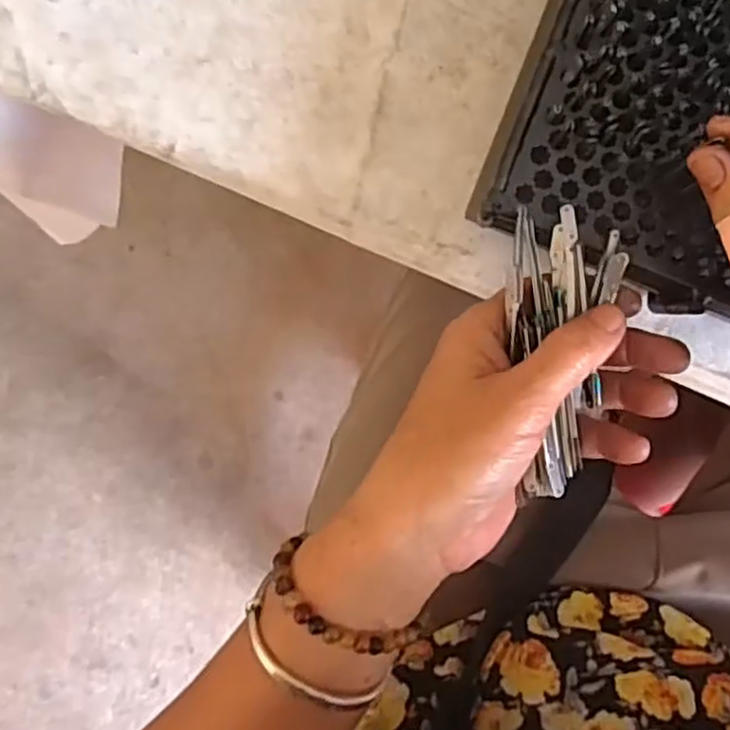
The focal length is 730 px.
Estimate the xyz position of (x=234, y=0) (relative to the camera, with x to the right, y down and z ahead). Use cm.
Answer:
(-6.4, -18.0, 35.4)

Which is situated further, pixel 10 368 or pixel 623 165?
pixel 10 368

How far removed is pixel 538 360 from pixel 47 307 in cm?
86.4

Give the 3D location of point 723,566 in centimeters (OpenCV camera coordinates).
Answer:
(19.5, 10.9, 39.0)

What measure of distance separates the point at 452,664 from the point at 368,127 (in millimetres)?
257

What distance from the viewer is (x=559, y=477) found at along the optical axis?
0.29 meters

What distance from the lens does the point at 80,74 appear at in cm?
35.9

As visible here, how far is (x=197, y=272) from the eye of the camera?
98.9 cm

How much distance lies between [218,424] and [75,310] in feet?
0.75

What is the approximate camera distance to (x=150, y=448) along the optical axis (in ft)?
3.28

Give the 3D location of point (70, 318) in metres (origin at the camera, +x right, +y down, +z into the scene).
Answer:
(-0.363, -0.066, 0.992)

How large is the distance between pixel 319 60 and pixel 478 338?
17.1 cm

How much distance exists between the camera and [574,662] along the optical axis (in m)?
0.35

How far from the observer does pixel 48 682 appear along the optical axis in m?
1.03

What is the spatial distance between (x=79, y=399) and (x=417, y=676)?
75.1 cm

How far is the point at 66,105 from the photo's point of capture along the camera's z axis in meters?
0.36

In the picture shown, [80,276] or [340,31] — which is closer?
[340,31]

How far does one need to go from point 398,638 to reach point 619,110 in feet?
0.72

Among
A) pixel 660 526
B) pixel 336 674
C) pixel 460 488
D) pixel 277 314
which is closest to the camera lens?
pixel 460 488

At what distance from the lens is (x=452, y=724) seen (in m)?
0.33

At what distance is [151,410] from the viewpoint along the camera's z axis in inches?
39.34

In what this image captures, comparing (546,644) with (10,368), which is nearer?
(546,644)

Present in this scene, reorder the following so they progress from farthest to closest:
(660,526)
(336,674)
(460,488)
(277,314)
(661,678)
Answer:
(277,314) → (660,526) → (661,678) → (336,674) → (460,488)
